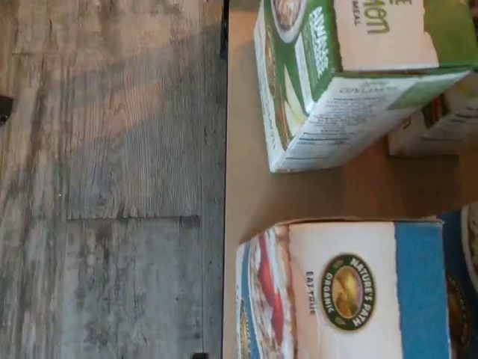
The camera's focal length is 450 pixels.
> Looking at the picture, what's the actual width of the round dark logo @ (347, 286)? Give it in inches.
0.8 in
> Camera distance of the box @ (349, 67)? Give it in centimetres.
18.5 cm
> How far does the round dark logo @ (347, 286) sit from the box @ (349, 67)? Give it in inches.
3.4 in
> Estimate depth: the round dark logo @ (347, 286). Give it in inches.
6.8 in
